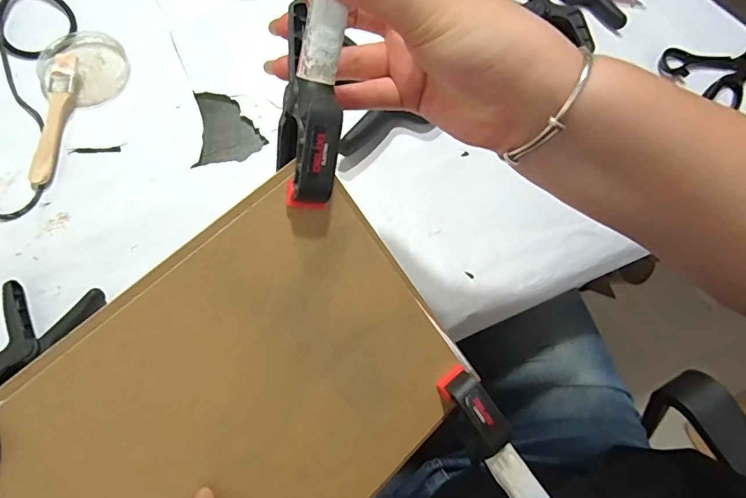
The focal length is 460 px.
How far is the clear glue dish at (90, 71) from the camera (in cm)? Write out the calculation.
Edges: (37, 69), (130, 69)
True size across the line of sight ≈ 9.6 cm
Size in pixels = 130 − 37 = 93 px
Depth = focal length × true size ÷ size in pixels = 460 × 9.6 ÷ 93 = 47.5 cm
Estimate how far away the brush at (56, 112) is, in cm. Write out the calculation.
Edges: (68, 52), (42, 188)
True size across the line of sight ≈ 12.9 cm
Size in pixels = √((68 − 42)² + (188 − 52)²) = 138 px
Depth = focal length × true size ÷ size in pixels = 460 × 12.9 ÷ 138 = 43.0 cm
